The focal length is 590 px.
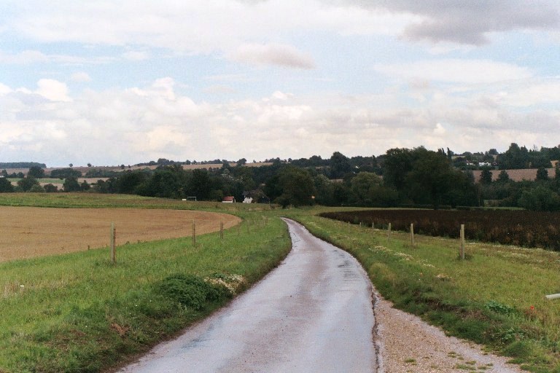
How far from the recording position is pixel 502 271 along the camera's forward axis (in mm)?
20547

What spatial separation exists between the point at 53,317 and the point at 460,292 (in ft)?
32.5

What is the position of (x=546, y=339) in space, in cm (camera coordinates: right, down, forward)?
(455, 261, 998)

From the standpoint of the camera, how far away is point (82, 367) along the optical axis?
912 centimetres

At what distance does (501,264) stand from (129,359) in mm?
17427

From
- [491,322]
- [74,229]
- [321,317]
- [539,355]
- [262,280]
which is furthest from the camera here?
[74,229]

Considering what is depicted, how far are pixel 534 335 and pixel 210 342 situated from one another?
594 centimetres

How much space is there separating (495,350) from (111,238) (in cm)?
1475

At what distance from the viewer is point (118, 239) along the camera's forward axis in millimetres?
44750

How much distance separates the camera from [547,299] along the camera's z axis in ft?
46.6

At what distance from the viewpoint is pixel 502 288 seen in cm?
1636

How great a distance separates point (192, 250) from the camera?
28.5 meters

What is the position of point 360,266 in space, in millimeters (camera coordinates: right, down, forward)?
(3603, 3571, 26172)

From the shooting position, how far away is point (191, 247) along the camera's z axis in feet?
99.7

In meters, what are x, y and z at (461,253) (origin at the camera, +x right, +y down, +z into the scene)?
(7.50, 2.79, 24.22)

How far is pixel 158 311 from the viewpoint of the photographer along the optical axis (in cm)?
1294

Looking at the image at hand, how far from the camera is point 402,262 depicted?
23453 millimetres

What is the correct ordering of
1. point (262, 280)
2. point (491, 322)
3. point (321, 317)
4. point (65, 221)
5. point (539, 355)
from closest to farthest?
point (539, 355)
point (491, 322)
point (321, 317)
point (262, 280)
point (65, 221)

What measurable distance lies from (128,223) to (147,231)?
13199 millimetres

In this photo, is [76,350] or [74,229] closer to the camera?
[76,350]

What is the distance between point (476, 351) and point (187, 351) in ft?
16.7

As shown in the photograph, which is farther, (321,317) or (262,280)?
(262,280)

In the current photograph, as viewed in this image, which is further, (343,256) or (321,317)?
(343,256)
